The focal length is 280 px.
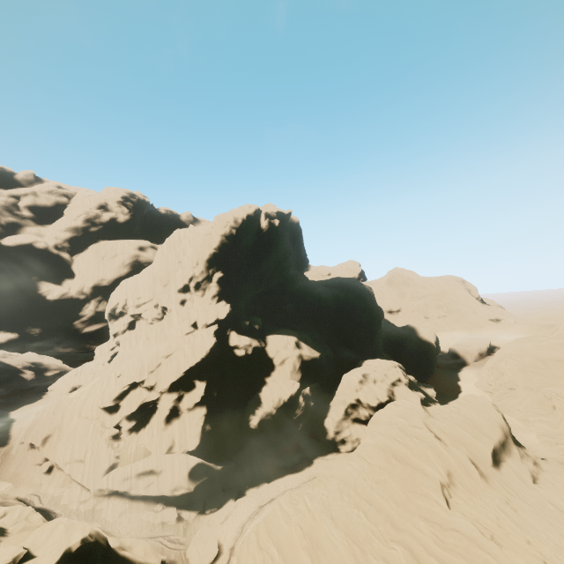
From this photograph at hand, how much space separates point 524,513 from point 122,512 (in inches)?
1570

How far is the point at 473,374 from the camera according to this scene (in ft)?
209

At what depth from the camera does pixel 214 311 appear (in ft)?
158

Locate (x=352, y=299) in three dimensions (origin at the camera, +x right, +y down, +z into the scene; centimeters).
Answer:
(1655, 406, 6662)

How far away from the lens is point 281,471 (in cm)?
4078

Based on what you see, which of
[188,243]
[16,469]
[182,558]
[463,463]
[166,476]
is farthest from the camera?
[188,243]

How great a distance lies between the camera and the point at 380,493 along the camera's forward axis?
22422 millimetres

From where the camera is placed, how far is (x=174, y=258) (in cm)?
6344

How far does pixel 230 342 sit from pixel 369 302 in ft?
120

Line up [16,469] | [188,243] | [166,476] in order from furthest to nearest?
[188,243] → [16,469] → [166,476]

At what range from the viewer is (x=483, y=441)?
24.8 metres

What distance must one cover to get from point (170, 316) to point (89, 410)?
18.3 metres

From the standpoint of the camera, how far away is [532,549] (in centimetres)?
1680

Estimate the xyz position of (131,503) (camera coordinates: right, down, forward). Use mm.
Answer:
(-18082, 26673, 33938)

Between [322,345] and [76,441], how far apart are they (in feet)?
134

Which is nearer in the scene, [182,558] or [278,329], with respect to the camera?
[182,558]

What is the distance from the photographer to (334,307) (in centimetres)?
6444

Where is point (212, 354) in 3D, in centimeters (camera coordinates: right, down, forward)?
(-1037, 1090, 4228)

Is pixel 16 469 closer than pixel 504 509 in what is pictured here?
No

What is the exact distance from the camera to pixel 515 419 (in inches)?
1827

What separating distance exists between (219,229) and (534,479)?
49.3 meters

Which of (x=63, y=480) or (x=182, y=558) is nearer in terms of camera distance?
(x=182, y=558)

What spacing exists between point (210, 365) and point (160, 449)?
12.1 metres
